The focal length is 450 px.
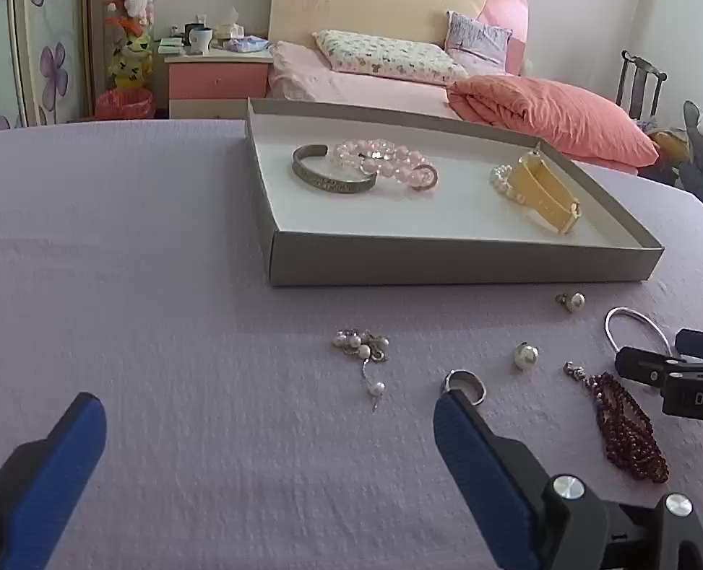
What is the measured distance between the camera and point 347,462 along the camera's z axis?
0.16 m

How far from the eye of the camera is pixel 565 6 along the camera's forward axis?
2.19 meters

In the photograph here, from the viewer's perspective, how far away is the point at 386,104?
1.47m

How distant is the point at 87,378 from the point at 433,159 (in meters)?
0.34

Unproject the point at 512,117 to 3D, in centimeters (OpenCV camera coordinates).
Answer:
(53.3, -52.4, 128.5)

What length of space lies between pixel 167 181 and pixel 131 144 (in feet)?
0.25

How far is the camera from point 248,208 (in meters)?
0.28

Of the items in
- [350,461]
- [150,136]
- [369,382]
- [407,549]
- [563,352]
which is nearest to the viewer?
[407,549]

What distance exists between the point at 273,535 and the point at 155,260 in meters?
0.16

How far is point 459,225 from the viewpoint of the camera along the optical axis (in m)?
0.32

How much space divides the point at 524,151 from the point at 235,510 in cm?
44.9

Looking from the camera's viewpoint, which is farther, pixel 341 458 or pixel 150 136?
pixel 150 136

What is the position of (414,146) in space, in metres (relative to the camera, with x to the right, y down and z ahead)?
(0.062, -0.130, 0.404)

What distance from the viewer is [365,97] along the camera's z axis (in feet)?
4.90

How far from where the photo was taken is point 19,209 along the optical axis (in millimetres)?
234

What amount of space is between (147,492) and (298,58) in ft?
6.36

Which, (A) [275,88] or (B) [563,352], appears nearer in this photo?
(B) [563,352]

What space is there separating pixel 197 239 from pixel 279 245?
0.07m

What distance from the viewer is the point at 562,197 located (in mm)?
369

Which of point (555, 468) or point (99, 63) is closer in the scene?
point (555, 468)

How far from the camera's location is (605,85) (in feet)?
8.75

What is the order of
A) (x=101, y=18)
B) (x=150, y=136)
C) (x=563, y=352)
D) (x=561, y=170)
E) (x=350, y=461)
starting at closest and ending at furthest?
1. (x=350, y=461)
2. (x=563, y=352)
3. (x=150, y=136)
4. (x=561, y=170)
5. (x=101, y=18)

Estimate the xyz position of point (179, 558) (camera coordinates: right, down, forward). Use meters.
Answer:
(-0.053, 0.092, 0.119)
